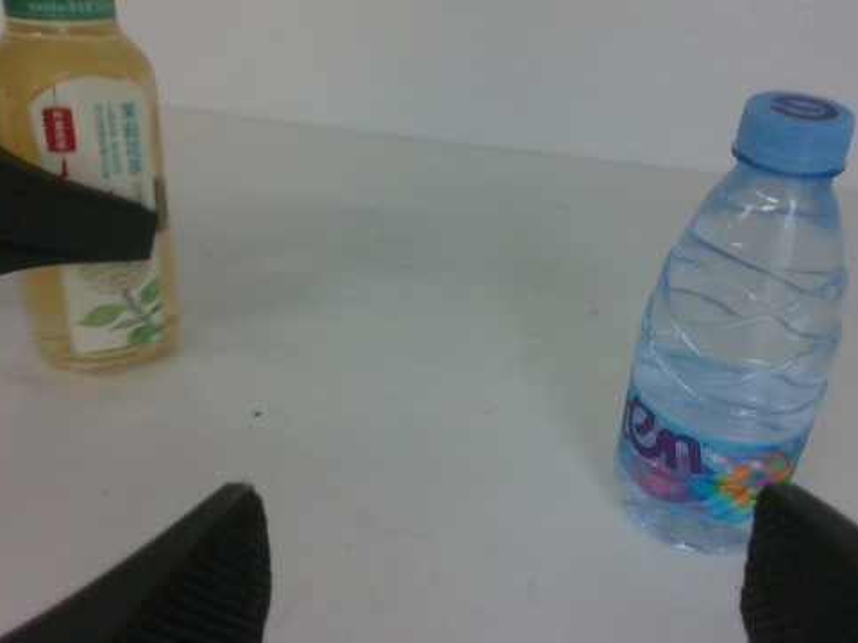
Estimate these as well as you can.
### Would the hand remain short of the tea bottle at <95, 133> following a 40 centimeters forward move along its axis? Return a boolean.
false

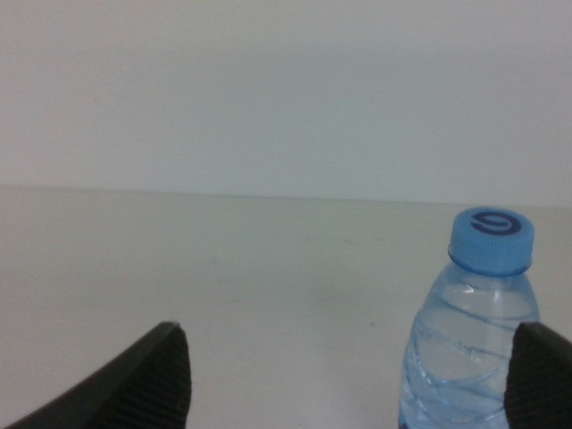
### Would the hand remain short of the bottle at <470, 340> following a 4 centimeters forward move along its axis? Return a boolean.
true

